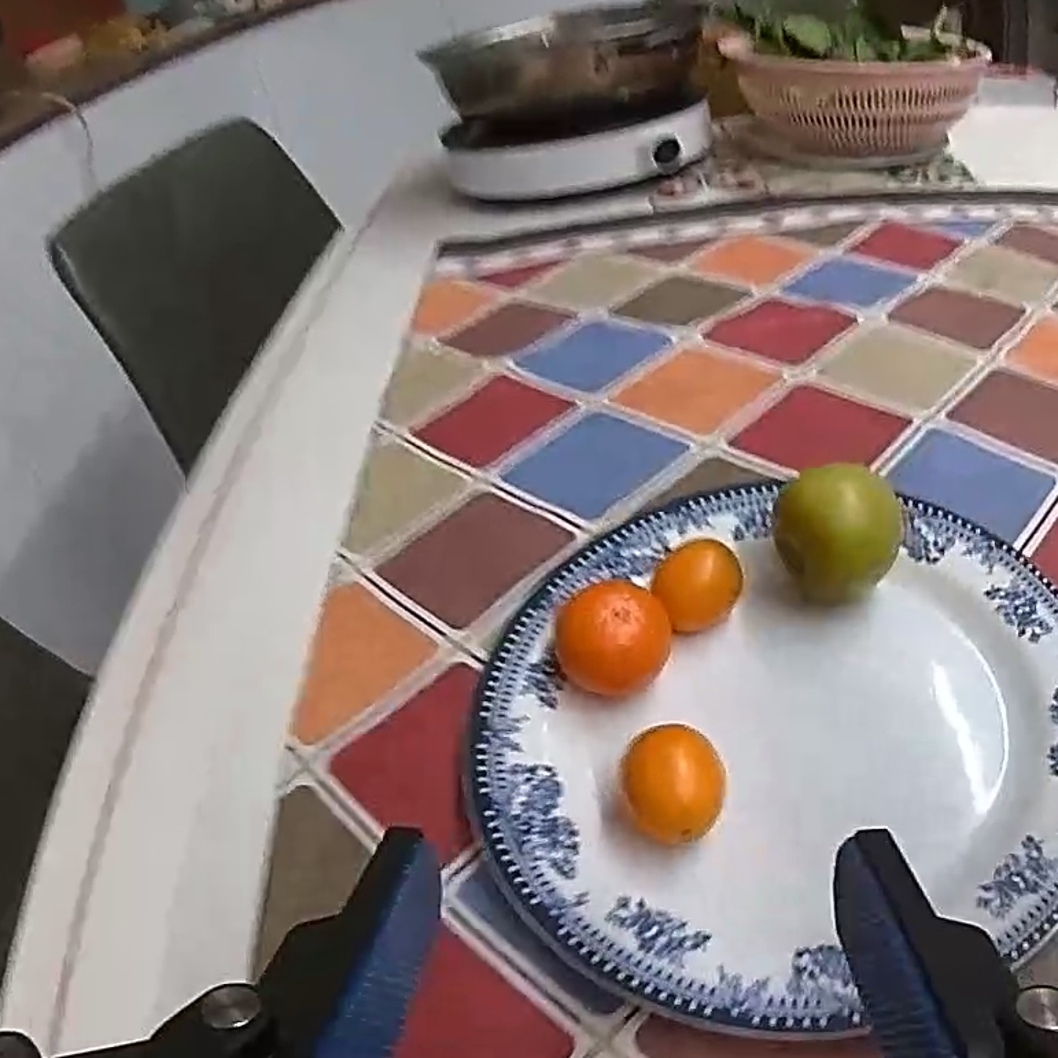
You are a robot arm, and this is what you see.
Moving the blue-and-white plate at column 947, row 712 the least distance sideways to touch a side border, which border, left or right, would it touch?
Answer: right
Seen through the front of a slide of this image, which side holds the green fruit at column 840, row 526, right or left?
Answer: right
